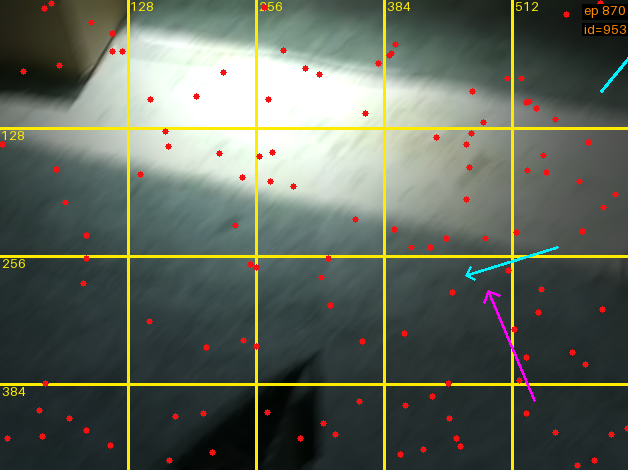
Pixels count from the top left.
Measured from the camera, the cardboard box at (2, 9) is 0.296 meters away.
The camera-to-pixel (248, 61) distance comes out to 0.333 meters.
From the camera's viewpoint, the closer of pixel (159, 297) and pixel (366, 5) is pixel (159, 297).
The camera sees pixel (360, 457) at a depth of 0.204 meters.
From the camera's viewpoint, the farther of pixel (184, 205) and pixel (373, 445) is pixel (184, 205).
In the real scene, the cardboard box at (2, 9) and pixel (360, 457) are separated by 0.238 meters, point to point.
